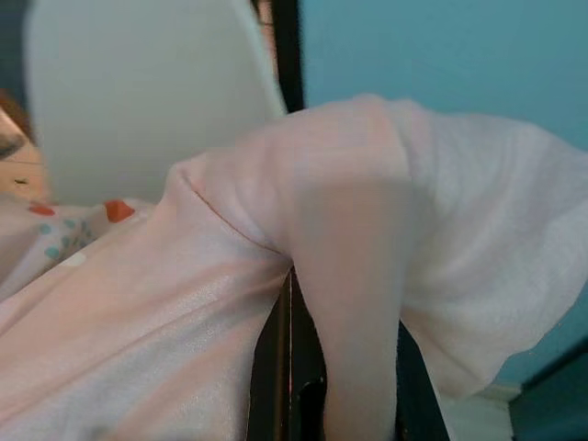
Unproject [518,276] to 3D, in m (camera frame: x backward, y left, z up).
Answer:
(-0.105, -0.063, -0.017)

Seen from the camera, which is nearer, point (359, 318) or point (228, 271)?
point (359, 318)

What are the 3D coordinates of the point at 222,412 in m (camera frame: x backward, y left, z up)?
(-0.081, 0.016, -0.043)

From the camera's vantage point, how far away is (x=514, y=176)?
4.21 inches

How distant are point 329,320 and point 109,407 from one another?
5.8 cm

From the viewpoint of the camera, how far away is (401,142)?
0.08 m

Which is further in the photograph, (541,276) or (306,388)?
(541,276)

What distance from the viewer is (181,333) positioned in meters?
0.09

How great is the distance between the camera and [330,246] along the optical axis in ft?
0.24

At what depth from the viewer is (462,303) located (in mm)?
105

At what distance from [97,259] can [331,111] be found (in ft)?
0.29

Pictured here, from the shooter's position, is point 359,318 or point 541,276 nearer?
point 359,318

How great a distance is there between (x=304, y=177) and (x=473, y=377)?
8.9 centimetres

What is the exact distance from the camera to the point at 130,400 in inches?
3.36

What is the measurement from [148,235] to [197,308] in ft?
0.10

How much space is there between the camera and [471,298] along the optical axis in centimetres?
10.4

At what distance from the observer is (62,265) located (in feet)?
0.44

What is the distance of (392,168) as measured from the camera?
0.265 feet

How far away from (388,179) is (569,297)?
0.07m

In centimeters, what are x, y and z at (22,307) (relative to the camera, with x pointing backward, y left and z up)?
(-11.3, 8.3, -2.8)

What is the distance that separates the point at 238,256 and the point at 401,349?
0.06m
